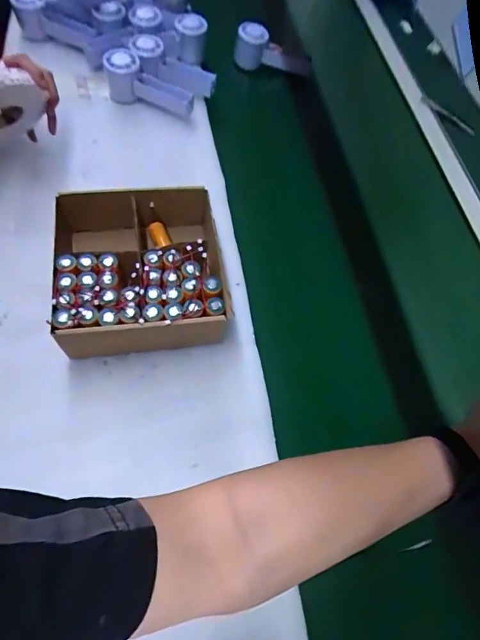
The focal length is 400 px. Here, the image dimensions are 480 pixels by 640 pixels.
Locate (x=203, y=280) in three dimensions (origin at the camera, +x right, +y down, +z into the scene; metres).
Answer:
(-0.041, -0.046, 0.453)

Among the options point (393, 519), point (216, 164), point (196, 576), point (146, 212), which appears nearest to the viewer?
point (196, 576)

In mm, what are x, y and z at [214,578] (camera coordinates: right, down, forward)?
(-14, 136, 208)

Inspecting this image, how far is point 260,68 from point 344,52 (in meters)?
0.181

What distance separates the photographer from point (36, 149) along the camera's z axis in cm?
60.1

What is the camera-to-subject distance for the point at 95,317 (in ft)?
1.364

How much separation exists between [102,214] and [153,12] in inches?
16.28

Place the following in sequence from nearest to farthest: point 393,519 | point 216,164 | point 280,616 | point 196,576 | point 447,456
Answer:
point 196,576 → point 393,519 → point 447,456 → point 280,616 → point 216,164

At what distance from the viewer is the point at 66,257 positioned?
44.3 cm

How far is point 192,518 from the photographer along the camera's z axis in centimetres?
21.6

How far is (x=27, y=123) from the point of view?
1.776 ft

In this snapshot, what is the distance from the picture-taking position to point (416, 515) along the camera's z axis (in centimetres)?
30.1

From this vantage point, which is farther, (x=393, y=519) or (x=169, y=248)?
(x=169, y=248)

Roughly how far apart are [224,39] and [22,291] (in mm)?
602

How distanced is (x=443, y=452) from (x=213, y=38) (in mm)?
773

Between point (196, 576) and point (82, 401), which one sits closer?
point (196, 576)

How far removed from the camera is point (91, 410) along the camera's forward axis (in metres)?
0.449

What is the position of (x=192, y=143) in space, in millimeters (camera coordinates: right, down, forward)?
(-86, -321, 720)

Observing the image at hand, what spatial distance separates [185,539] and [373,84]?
0.864m

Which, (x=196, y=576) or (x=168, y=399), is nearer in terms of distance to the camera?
(x=196, y=576)

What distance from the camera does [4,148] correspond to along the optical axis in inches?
22.62

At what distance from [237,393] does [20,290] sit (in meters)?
0.300

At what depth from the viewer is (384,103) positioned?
2.527 feet
